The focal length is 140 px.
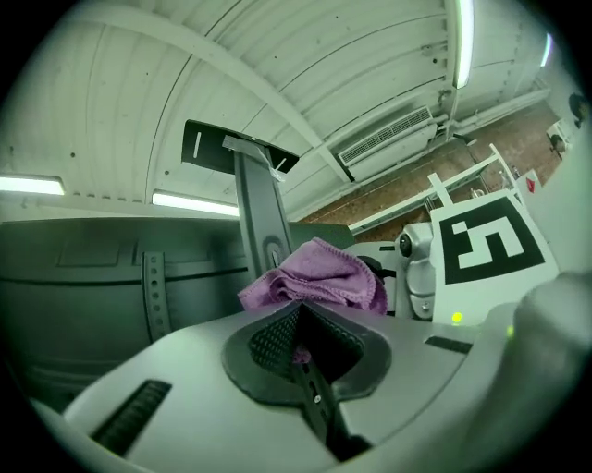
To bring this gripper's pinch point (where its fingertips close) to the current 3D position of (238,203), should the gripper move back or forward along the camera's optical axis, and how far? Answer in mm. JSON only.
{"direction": "forward", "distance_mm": 66}

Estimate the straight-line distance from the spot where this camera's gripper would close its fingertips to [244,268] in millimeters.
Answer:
174

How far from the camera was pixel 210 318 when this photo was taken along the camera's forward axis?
16.9 cm

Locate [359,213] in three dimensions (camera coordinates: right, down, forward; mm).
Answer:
(1004, -325, 2143)

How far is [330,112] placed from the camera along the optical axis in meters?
1.134

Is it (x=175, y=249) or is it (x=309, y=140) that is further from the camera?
(x=309, y=140)

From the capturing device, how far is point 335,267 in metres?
0.101

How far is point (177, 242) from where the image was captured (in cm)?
19.7

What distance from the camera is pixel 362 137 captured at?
139.7 centimetres

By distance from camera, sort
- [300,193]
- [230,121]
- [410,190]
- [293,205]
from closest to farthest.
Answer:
[230,121]
[410,190]
[300,193]
[293,205]

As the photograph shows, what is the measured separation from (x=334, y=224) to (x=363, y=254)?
0.477 meters

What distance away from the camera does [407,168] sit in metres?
1.706

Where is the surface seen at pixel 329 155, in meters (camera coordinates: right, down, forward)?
(0.384, -0.931, 1.511)

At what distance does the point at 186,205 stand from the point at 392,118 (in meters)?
2.598

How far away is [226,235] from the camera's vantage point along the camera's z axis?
0.267 m

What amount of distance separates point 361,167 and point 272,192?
1.923 m

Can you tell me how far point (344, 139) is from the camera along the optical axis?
1529 millimetres

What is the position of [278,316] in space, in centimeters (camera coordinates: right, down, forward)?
(-1.1, 5.1, 7.9)

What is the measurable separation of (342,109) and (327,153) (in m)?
0.513

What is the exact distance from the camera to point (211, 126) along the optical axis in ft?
0.614

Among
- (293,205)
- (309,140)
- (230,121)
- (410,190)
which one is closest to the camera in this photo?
(230,121)

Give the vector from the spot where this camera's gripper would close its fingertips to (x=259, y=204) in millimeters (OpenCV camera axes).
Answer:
(-60, -94, 78)

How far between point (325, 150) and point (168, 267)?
5.463 ft

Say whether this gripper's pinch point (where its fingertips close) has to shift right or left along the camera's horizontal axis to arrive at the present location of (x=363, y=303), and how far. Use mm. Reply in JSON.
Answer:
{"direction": "right", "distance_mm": 35}

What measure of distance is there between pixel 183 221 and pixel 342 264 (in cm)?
29.2

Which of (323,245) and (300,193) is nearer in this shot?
(323,245)

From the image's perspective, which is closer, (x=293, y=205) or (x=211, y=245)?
(x=211, y=245)
